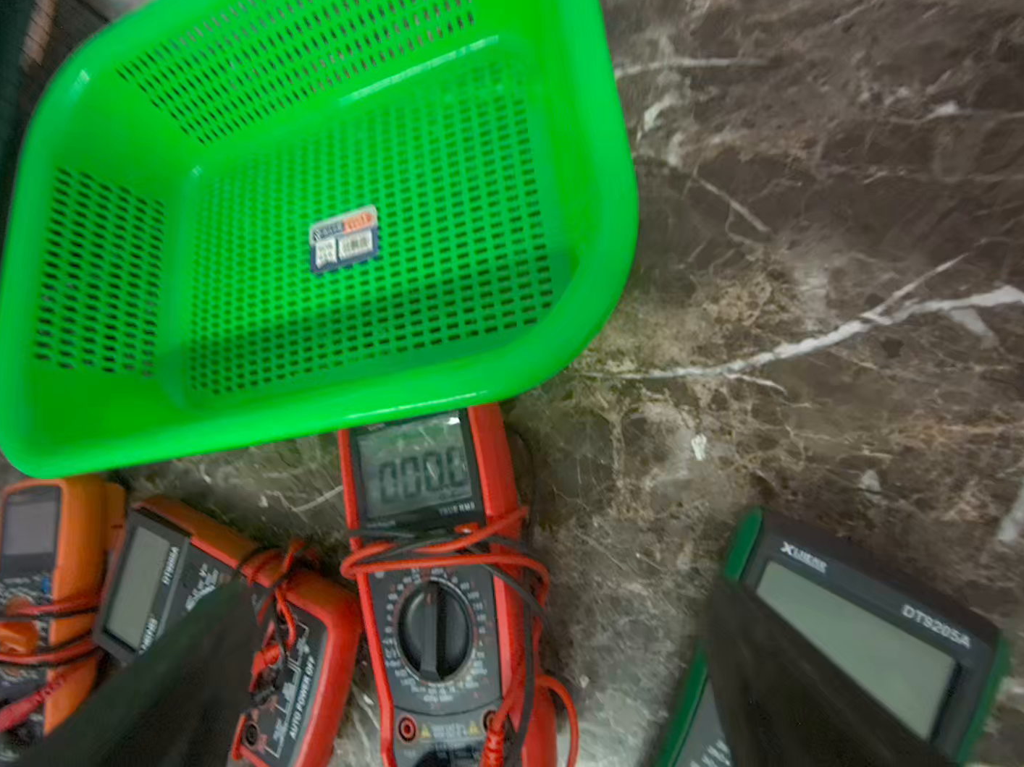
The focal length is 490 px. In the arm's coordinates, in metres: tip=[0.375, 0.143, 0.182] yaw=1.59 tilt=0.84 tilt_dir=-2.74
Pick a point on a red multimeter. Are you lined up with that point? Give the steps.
Red multimeter: pixel (426, 478)
Going straight down, the gripper lands at: (603, 542)
Gap right in the picture ≈ -0.071 m
Gap up in the picture ≈ 0.026 m
Picture right, in the arm's axes = (cos(yaw), sin(yaw)) = (cos(1.59), sin(1.59)) = (-0.019, 1.000)
Picture up, in the arm's axes = (-sin(yaw), cos(yaw)) = (-1.000, -0.019)
Move = gap right × picture right + gap up × picture up = -0.071 × (-0.019, 1.000) + 0.026 × (-1.000, -0.019) = (-0.025, -0.071) m
New position = tip + move = (0.375, 0.143) + (-0.025, -0.071) = (0.350, 0.072) m
Distance to move = √((-0.025)² + (-0.071)²) = 0.075 m
Lined up (within 0.02 m)? 0.075 ≥ 0.02, so no
